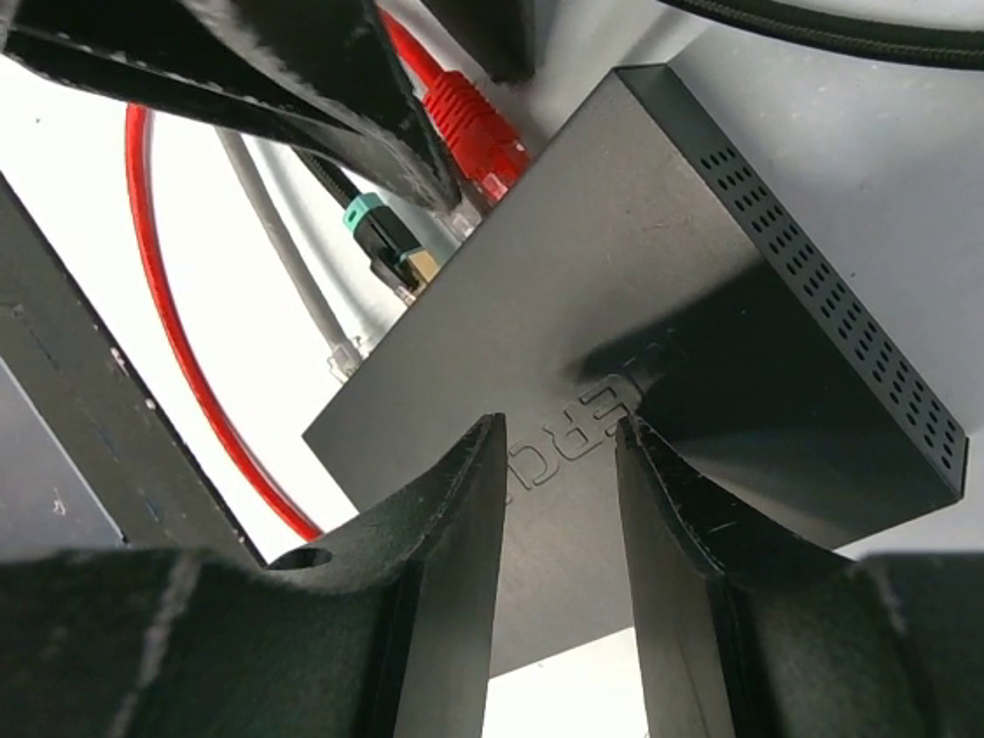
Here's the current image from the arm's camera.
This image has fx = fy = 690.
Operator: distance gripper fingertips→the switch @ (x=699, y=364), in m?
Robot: 0.033 metres from the fingertips.
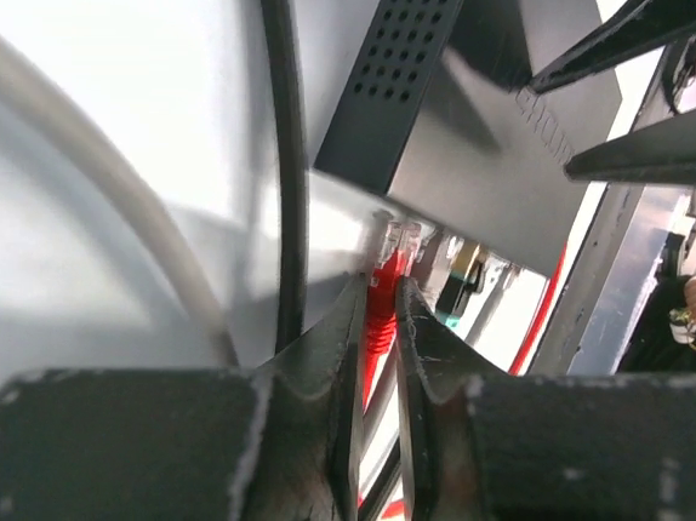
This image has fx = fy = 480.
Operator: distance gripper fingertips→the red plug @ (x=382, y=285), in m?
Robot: 0.002 metres from the fingertips.
